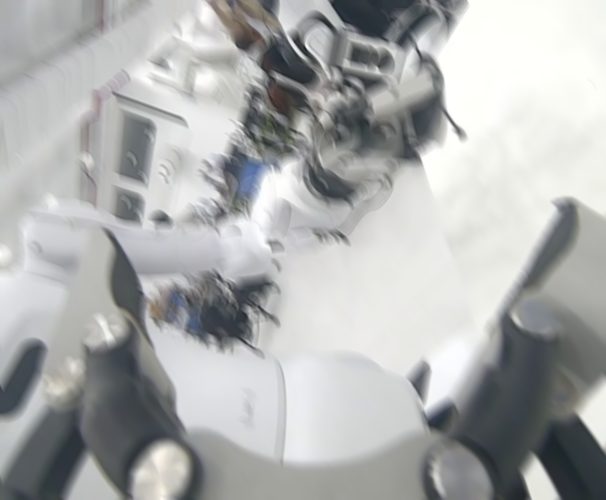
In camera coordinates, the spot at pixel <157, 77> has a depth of 5524 mm.
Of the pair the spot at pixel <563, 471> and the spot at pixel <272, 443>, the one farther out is the spot at pixel <272, 443>.
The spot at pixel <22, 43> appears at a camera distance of 4021 mm.
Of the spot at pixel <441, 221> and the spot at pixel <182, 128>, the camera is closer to the spot at pixel <441, 221>.
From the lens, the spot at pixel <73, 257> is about 563 mm away.
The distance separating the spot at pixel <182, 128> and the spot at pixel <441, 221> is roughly 5739 mm.
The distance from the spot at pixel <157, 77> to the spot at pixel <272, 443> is 6131 mm.
